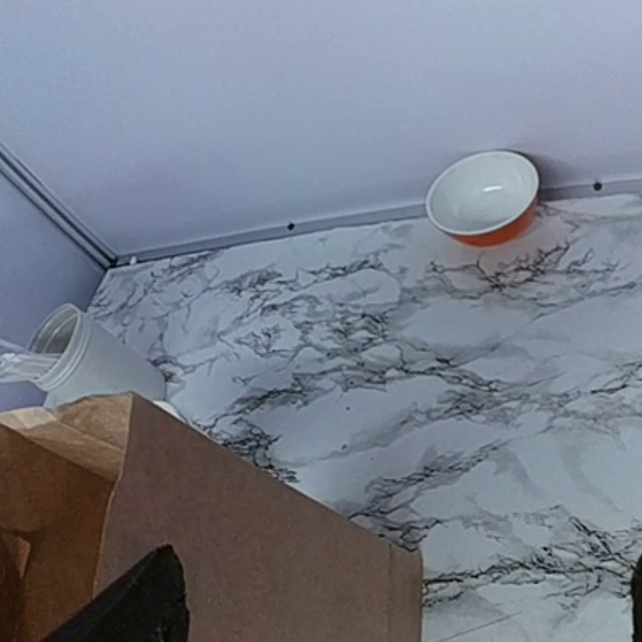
[INFO] the brown paper bag or the orange bowl in front: The brown paper bag.
[INFO] the orange bowl grasp width: 11.2 cm.
